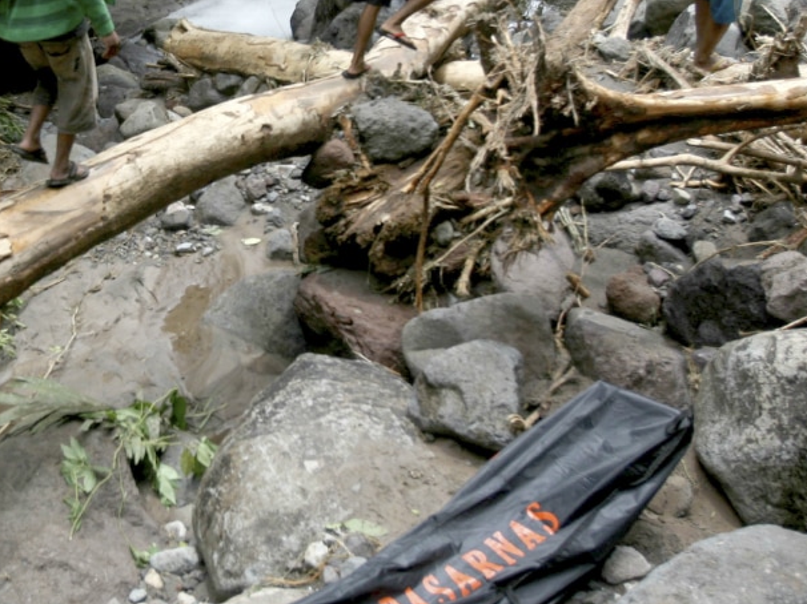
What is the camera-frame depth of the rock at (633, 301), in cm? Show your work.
Edges: (636, 269), (636, 323)
Physical size across the view ≈ 24.1 cm
Size in the image = 323 − 269 = 54 px
Focal length ≈ 980 px
Distance = focal length × physical size ÷ size in the image = 980 × 24.1 ÷ 54 = 437.4 cm
